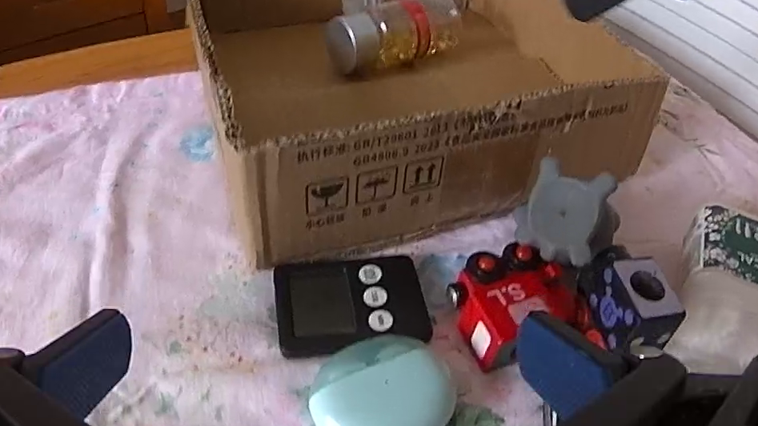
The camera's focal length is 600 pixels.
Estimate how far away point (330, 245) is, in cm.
29.6
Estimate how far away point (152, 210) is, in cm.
32.7
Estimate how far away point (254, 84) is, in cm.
40.2
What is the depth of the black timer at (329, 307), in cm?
27.8
